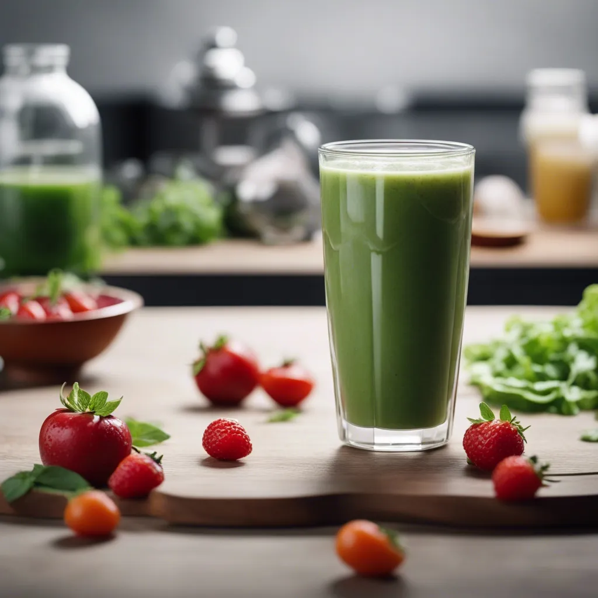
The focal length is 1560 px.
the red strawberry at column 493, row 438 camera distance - 72.9 cm
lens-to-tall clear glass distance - 75.5 cm
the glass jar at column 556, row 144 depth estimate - 139.6 cm
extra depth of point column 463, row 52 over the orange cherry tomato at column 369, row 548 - 111.2 cm
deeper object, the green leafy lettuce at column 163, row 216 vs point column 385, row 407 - The green leafy lettuce at column 163, row 216
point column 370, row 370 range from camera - 76.8 cm
